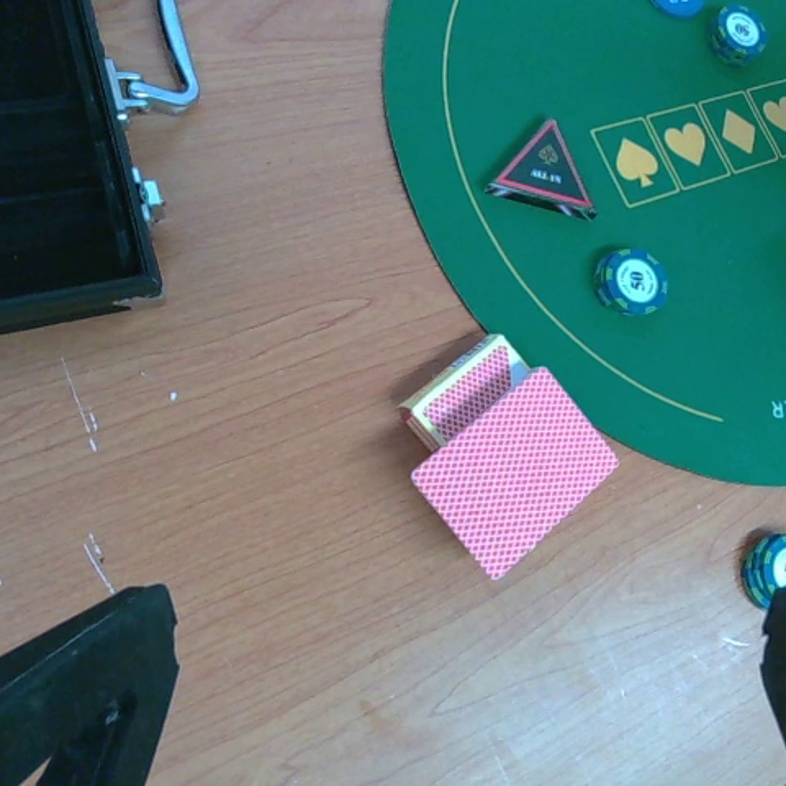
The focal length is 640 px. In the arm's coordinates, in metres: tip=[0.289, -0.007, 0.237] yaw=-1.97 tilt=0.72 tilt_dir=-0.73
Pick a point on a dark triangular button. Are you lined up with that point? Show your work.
Dark triangular button: pixel (544, 167)
Spot straight below the gripper: (340, 574)
Gap right in the picture: about 0.105 m
Gap up in the picture: about 0.229 m
Picture right, in the arm's axes = (cos(yaw), sin(yaw)) = (cos(-1.97), sin(-1.97)) = (-0.389, -0.921)
Picture up, in the arm's axes = (-sin(yaw), cos(yaw)) = (0.921, -0.389)
Move = gap right * picture right + gap up * picture up = 0.105 * (-0.389, -0.921) + 0.229 * (0.921, -0.389) = (0.170, -0.186) m
Target = tip + move = (0.289, -0.007) + (0.170, -0.186) = (0.459, -0.193) m
Distance to move = sqrt(0.170^2 + (-0.186)^2) = 0.252 m
Lined up (within 0.02 m)? 0.252 >= 0.02, so no
